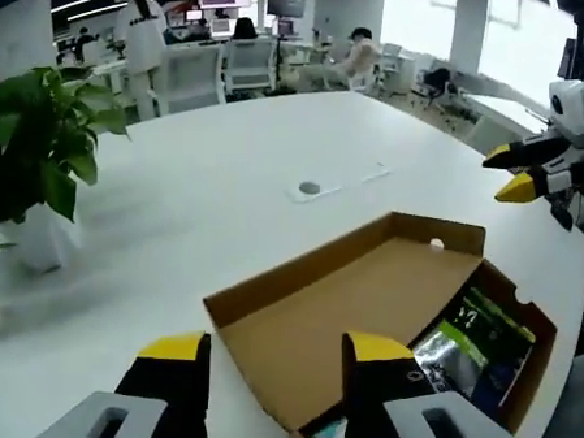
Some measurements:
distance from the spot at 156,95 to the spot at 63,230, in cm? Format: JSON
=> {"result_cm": 171.3}
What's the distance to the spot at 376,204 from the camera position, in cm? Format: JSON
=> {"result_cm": 50.4}
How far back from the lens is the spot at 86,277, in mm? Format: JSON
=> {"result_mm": 320}
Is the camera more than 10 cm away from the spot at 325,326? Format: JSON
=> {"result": true}
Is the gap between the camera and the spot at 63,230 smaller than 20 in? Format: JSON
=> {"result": true}
